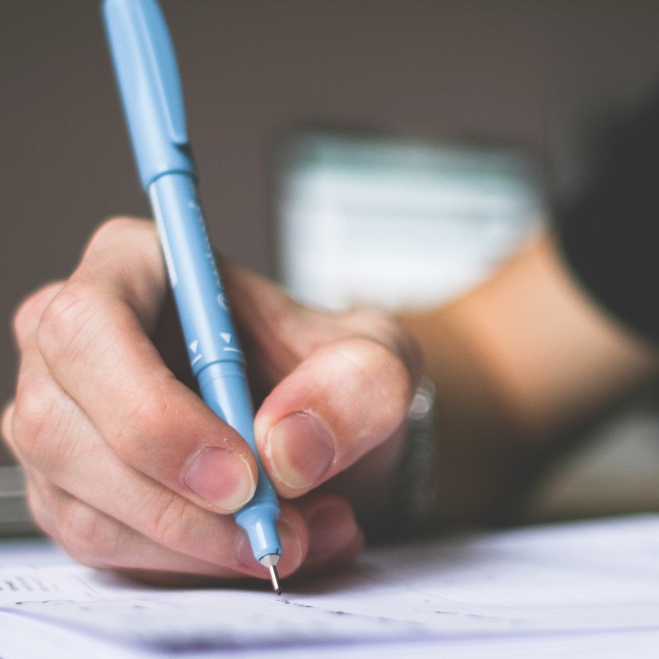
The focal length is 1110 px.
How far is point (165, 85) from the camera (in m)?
0.242
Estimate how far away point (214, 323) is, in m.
0.219
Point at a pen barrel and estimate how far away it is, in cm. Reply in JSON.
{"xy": [201, 301], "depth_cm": 22.2}
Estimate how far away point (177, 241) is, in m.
0.227
